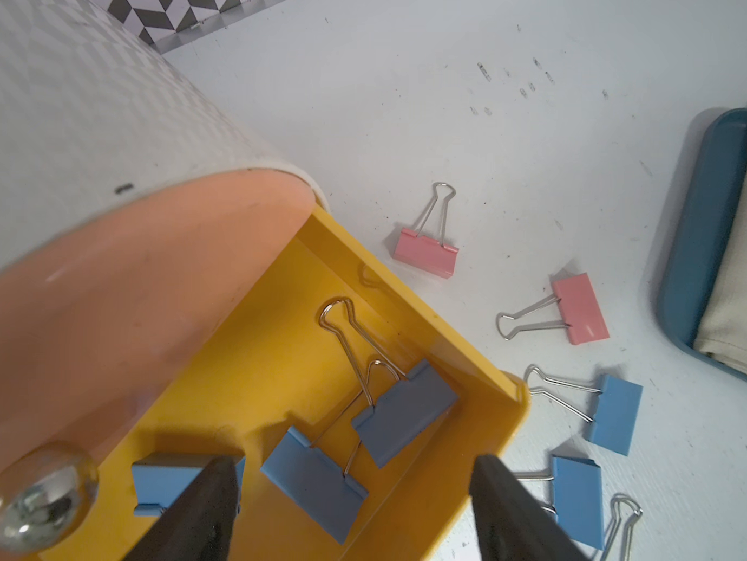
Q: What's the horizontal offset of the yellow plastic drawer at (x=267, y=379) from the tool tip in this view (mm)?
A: Roughly 38 millimetres left for the yellow plastic drawer at (x=267, y=379).
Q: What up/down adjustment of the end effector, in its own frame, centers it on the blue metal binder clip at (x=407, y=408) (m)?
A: In gripper coordinates, the vertical correction needed to align with the blue metal binder clip at (x=407, y=408) is 0.059 metres down.
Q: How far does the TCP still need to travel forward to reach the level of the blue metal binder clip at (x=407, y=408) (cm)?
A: 7.2 centimetres more.
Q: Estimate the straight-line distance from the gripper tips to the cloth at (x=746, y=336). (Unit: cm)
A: The gap is 36.7 centimetres.
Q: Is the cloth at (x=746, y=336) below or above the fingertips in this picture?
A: The cloth at (x=746, y=336) appears above the fingertips in the picture.
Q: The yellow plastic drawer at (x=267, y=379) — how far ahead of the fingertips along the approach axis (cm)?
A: Around 9.0 centimetres to go.
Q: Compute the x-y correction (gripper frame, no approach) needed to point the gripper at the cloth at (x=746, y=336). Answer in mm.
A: Aligning the claw with the cloth at (x=746, y=336) in the gripper's frame takes 317 millimetres right and 87 millimetres down.
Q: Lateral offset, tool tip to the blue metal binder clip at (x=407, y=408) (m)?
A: Should be 0.036 metres right.
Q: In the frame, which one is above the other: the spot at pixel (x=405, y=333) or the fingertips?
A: The spot at pixel (x=405, y=333) appears above the fingertips in the frame.
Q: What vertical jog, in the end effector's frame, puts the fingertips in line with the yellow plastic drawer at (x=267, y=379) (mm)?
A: The TCP, moving up or down in the gripper's frame to center on the yellow plastic drawer at (x=267, y=379), needs to go 59 millimetres down.
